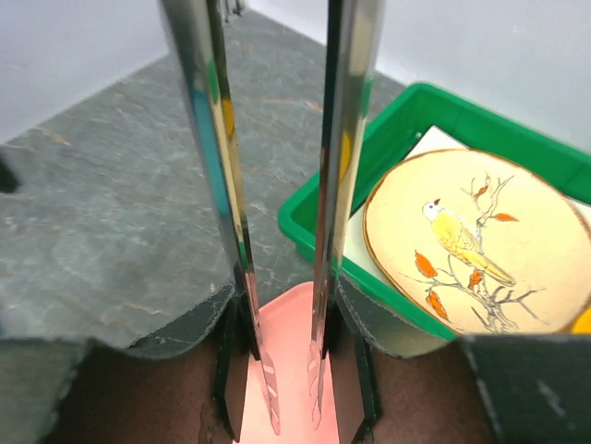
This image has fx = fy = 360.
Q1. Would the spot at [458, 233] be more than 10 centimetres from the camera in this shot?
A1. yes

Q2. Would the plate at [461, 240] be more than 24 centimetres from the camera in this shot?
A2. yes

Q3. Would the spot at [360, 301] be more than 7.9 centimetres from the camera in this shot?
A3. yes

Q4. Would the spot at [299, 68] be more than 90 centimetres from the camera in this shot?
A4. no

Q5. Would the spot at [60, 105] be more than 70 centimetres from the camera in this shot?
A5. no

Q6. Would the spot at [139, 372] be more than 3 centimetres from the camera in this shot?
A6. yes

